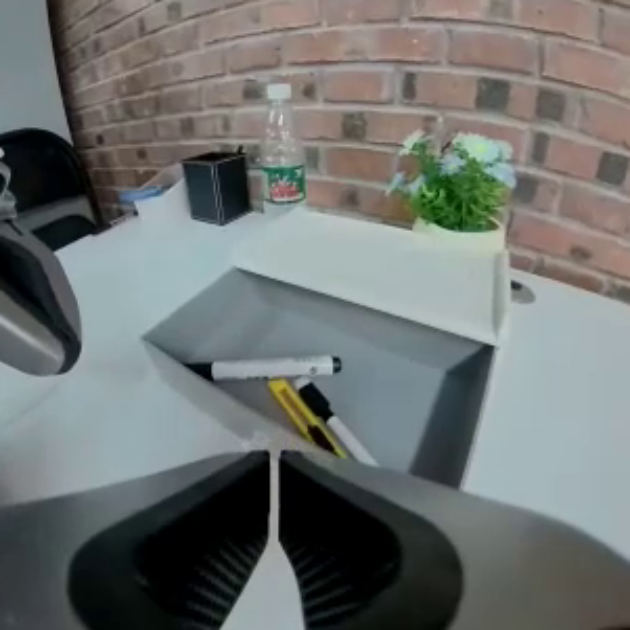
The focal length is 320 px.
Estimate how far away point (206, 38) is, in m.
0.454
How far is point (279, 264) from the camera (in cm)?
28.9
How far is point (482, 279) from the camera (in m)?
0.255
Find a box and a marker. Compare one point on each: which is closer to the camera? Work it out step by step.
Box: pixel (216, 174), depth ≈ 50.6 cm
Marker: pixel (300, 365), depth ≈ 25.7 cm
Depths: 25.7 < 50.6
Closer to the camera: marker
